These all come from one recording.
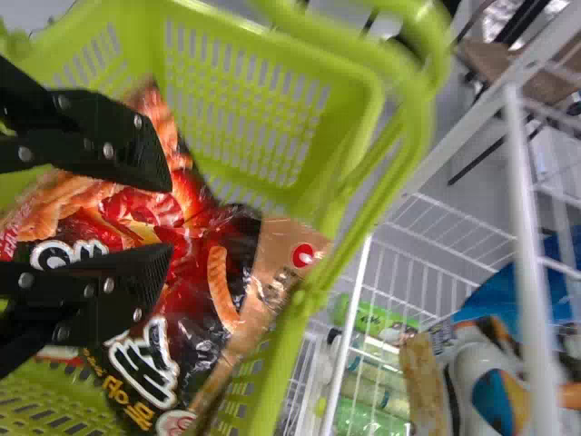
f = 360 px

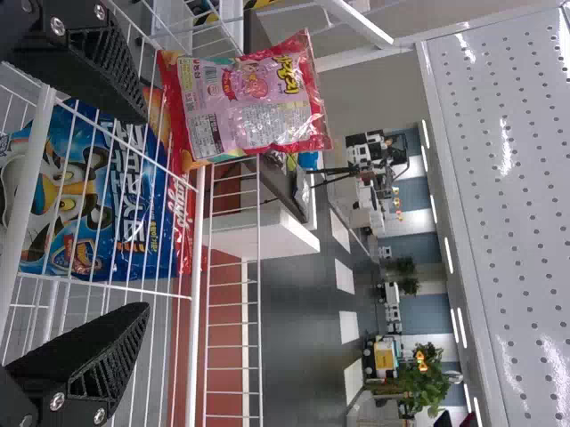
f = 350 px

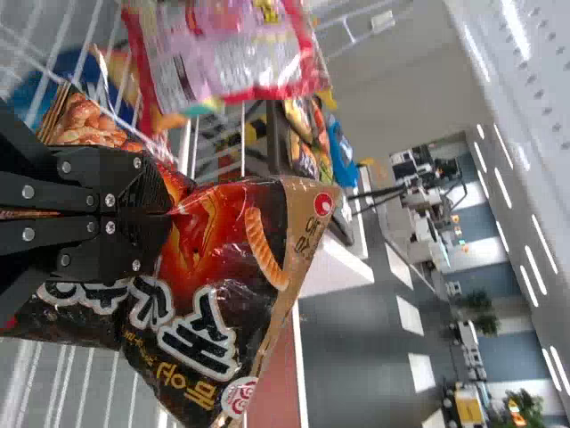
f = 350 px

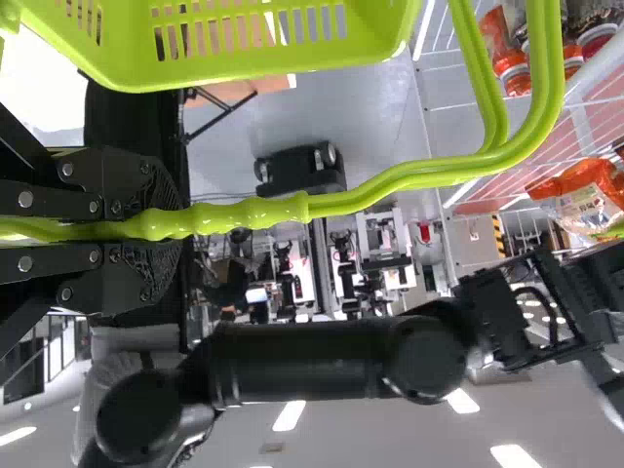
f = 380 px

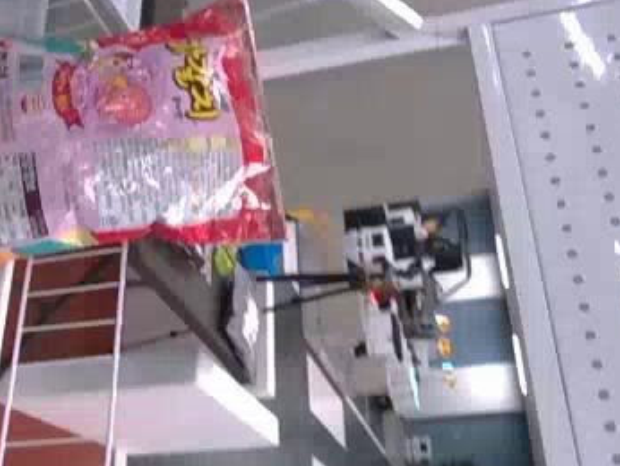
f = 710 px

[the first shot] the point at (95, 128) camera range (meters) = 0.120
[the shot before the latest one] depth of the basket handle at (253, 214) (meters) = 0.153
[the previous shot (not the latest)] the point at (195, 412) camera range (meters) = 0.372
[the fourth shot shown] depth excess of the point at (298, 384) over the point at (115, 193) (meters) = 0.227
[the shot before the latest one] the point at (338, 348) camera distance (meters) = 0.369
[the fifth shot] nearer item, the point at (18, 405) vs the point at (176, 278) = point at (176, 278)
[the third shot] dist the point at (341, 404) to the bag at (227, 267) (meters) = 3.333
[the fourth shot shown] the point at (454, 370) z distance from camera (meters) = 0.346
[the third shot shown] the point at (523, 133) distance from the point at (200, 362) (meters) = 0.269
